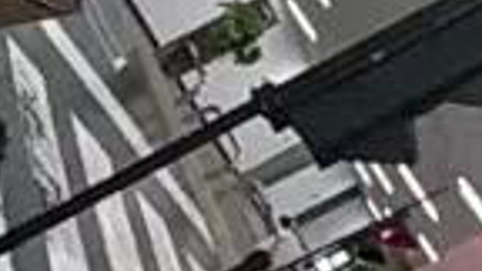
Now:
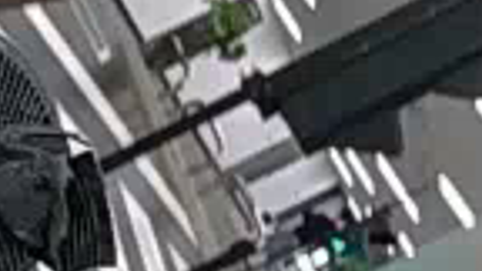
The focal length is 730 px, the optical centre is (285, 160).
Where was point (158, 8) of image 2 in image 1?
[173, 12]
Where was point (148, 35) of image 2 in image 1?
[164, 39]
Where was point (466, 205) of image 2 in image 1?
out of view
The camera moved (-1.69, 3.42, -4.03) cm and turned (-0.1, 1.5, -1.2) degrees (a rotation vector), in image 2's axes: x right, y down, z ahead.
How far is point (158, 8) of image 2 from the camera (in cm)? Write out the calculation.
Same point in image 1: (173, 12)
Lens distortion: small
With the camera's turn undone = (173, 12) rotated by (0.1, -1.5, 1.2) degrees = (156, 8)
Parallax in x = 156 - 158 = -2 px, too small to triangulate
Estimated depth ≈ 983.9 cm
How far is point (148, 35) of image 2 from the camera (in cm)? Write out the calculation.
Same point in image 1: (164, 39)
Lens distortion: small
With the camera's turn undone = (164, 39) rotated by (0.1, -1.5, 1.2) degrees = (147, 34)
Parallax in x = 147 - 148 = -1 px, too small to triangulate
Estimated depth ≈ 996.9 cm
